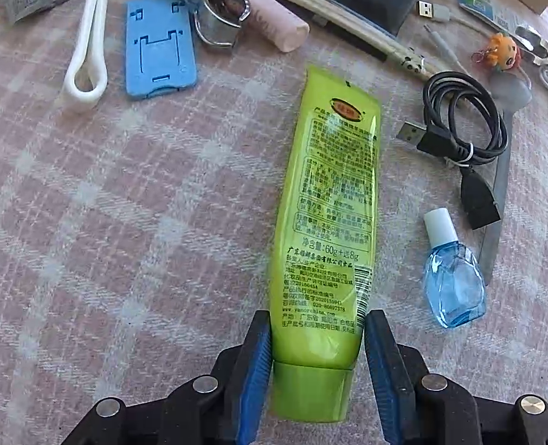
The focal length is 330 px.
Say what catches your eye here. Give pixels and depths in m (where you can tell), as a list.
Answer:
- blue phone stand (161,50): 0.149 m
- pink checked tablecloth (82,218): 0.129 m
- lime-green tube (331,191): 0.123 m
- small blue dropper bottle (453,283): 0.125 m
- coiled black USB cable (467,120)

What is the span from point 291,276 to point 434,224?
73 mm

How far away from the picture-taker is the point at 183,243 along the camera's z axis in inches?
5.18

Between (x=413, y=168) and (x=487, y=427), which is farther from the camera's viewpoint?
(x=413, y=168)

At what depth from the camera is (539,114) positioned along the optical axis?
18.2cm

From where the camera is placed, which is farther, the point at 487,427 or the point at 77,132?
the point at 77,132

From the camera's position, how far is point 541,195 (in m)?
0.161

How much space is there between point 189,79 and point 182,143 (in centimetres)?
3.3

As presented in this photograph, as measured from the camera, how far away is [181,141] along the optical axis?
0.142m

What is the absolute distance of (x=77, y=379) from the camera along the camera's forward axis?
0.111 m

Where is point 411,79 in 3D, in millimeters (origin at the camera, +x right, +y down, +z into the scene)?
(77, -84, 169)

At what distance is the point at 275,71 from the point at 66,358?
0.165 meters

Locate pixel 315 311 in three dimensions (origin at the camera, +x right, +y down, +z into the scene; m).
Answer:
(0.013, 0.029, 0.105)

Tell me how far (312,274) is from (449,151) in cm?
9.8

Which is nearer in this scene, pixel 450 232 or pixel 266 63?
pixel 450 232

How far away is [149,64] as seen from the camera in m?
0.146

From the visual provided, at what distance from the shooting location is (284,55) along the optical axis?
16.1 cm

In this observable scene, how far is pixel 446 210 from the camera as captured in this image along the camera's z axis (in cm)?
13.8
